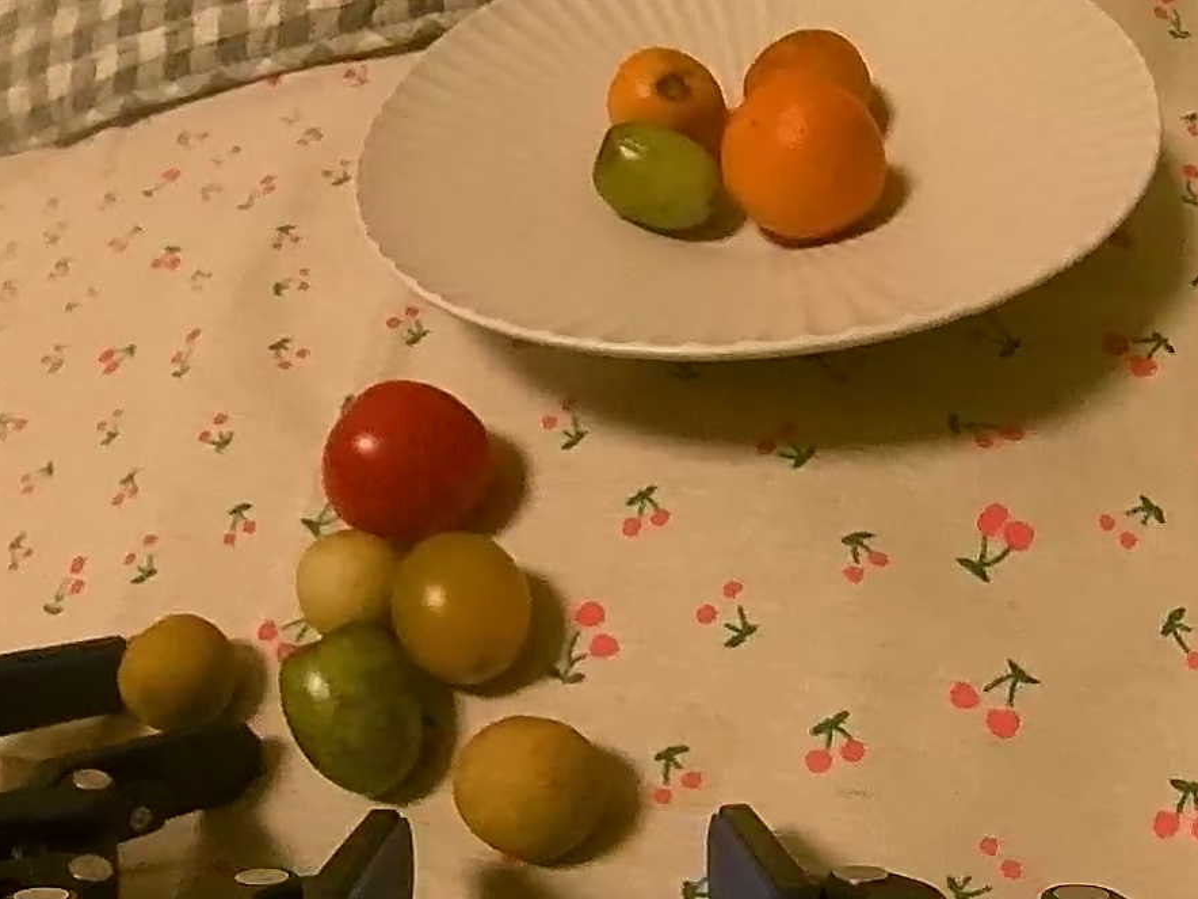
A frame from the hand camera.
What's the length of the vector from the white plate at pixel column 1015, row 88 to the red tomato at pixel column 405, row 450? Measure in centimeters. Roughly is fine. approximately 19 cm
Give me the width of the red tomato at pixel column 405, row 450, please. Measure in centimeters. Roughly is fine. approximately 4 cm
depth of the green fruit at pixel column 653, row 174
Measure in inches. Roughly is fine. approximately 10 in
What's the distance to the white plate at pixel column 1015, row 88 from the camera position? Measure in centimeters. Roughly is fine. approximately 23 cm
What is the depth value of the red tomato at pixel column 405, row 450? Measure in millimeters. approximately 218 mm
